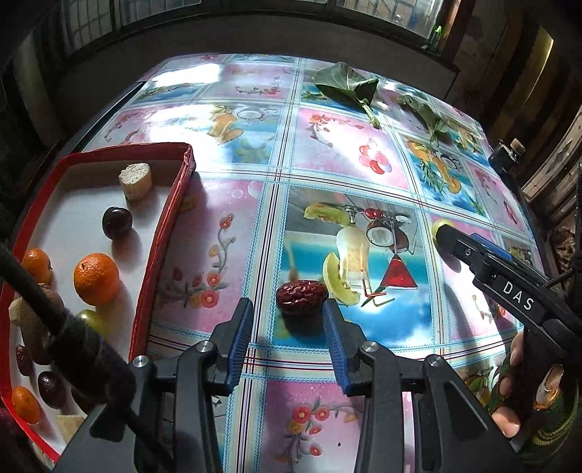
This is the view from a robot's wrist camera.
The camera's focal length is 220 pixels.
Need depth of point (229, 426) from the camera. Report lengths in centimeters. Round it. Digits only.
10
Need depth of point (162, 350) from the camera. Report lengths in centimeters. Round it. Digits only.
11
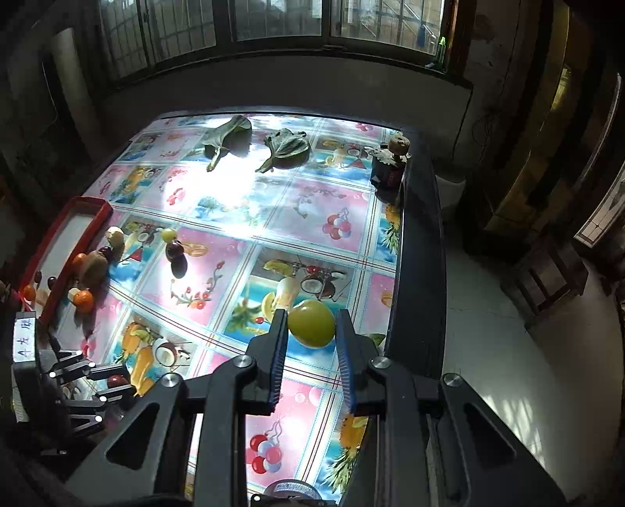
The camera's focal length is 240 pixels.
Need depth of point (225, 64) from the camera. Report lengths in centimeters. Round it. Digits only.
93
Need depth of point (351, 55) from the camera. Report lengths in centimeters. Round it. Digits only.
82
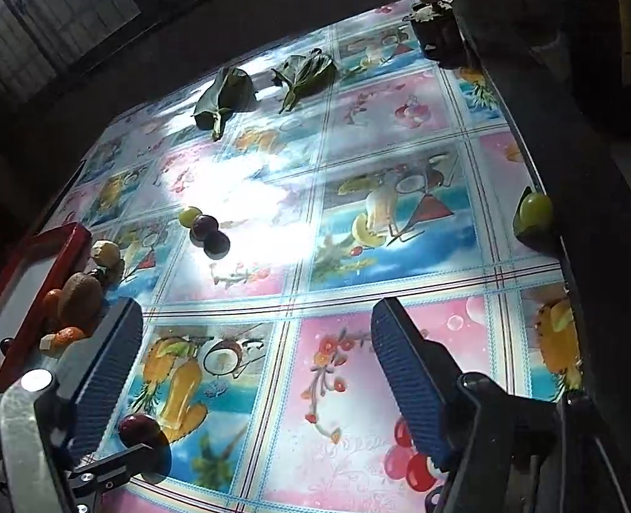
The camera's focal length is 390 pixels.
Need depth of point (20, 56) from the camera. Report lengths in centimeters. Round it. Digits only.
144
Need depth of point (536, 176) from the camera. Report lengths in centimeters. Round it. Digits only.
24
